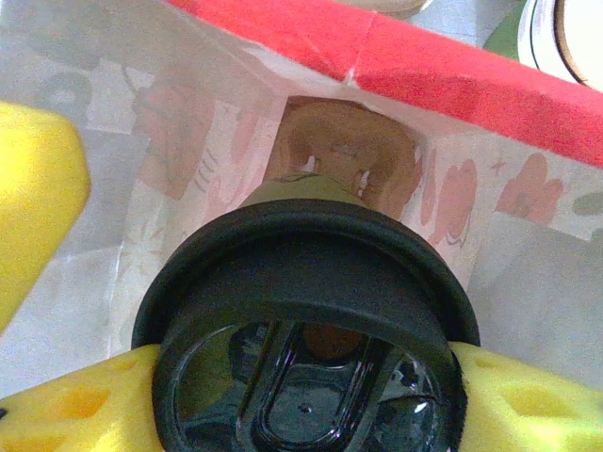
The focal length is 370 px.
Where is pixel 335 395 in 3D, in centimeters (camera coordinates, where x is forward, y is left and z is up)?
(8.0, -0.8, -3.6)

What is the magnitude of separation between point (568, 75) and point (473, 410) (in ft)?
0.529

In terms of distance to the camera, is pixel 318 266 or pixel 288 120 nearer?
pixel 318 266

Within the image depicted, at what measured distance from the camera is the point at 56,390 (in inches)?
2.79

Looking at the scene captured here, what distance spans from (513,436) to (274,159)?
0.880 ft

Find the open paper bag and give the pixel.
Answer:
[424,66]

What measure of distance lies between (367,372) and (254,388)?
2.4 centimetres

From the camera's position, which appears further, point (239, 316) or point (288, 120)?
point (288, 120)

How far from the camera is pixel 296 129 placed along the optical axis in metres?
0.302

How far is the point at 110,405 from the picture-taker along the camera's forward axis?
65mm

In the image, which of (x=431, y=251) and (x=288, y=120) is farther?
(x=288, y=120)

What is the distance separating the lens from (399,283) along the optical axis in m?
0.079

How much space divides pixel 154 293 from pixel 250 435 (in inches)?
1.54

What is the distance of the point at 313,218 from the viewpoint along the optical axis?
7.9cm

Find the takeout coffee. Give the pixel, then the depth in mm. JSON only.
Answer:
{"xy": [301, 265], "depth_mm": 75}

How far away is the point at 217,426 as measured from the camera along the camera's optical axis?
0.263ft

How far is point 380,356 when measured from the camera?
2.96 inches

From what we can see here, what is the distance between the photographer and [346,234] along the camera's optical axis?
8.1cm

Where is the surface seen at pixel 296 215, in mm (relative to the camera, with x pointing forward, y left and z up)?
(79, 0, 3)
